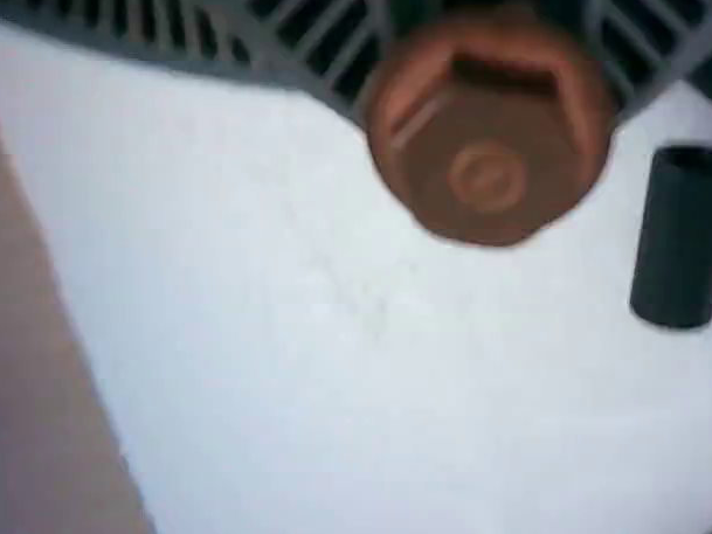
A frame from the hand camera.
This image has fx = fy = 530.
camera range to pixel x=66, y=313: 18.8 cm
pixel x=88, y=365 distance from viewpoint: 18.8 cm
pixel x=73, y=258 distance from viewpoint: 19.2 cm
